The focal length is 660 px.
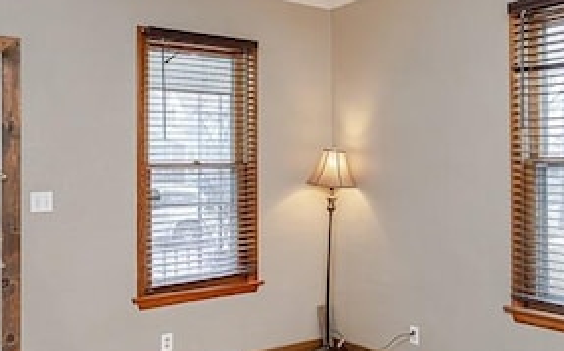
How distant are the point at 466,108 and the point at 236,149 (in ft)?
5.41

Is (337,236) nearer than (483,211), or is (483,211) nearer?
(483,211)

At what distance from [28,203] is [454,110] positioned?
2567 millimetres

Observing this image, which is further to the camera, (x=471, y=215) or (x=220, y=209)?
(x=220, y=209)

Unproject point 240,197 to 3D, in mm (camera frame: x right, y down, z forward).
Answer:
(-282, 160, 4772)

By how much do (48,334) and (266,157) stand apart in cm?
183

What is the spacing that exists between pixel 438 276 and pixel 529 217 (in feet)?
2.65

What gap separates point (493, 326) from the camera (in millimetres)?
3802

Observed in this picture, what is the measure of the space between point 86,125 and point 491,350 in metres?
2.77

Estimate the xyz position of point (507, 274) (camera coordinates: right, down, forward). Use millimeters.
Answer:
(1309, 573, 3711)

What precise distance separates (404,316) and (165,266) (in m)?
1.64

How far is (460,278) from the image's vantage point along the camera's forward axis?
4.03 m

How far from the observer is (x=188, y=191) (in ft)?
15.0

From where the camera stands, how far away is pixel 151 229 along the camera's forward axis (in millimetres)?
4361

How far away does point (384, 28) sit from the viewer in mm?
4609

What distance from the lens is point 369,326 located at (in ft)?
15.7

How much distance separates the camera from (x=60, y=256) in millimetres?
4020

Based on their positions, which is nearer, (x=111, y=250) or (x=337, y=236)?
(x=111, y=250)

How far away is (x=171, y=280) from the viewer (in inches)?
175

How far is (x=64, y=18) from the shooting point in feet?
13.3

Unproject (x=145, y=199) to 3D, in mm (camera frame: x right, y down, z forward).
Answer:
(-852, 157, 4322)
